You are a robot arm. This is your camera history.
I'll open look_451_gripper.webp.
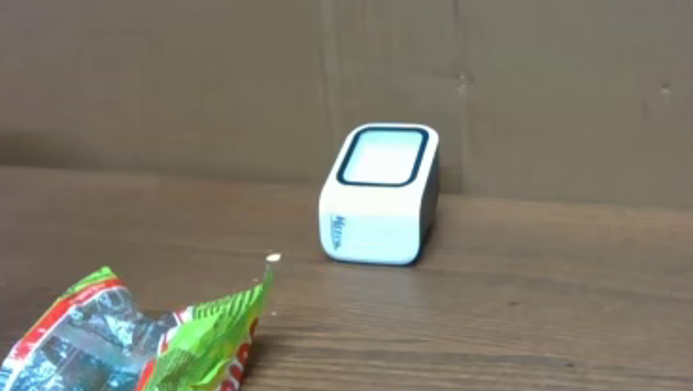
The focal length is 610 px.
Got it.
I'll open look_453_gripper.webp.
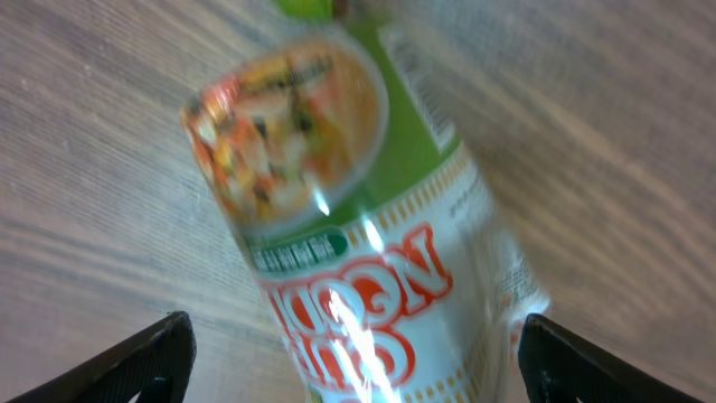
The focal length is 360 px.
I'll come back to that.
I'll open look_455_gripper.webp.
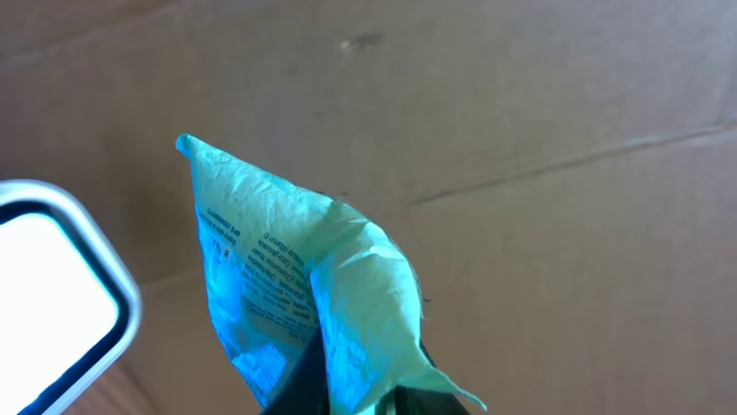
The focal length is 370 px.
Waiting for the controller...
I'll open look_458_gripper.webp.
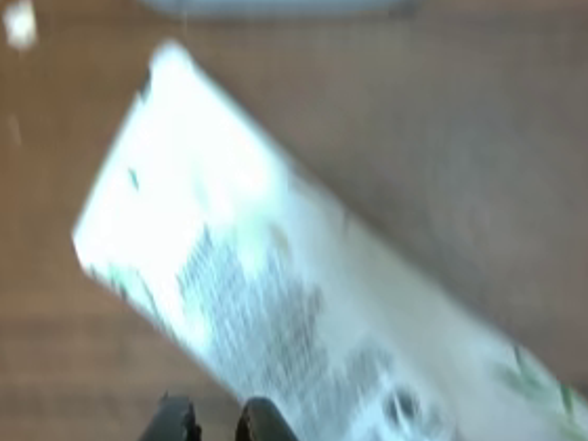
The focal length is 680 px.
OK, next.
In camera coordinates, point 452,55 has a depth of 0.21 metres.
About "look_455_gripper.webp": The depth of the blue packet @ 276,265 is 0.09 metres.
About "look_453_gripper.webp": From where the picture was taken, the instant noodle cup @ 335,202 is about 0.09 metres away.
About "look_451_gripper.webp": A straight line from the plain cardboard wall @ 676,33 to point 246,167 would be 0.50 metres long.
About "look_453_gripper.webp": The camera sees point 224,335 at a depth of 0.21 metres.
